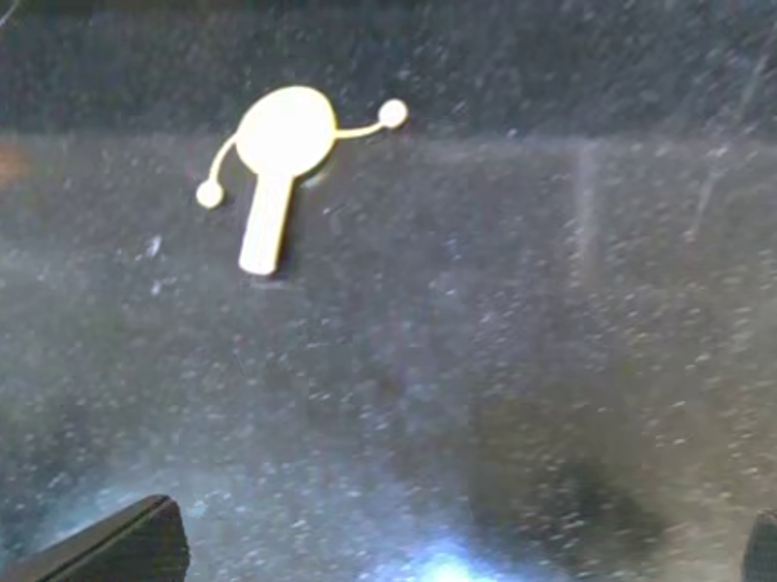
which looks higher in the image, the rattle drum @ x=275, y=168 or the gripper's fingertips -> the rattle drum @ x=275, y=168
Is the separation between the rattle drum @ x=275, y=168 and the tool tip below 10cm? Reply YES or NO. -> NO
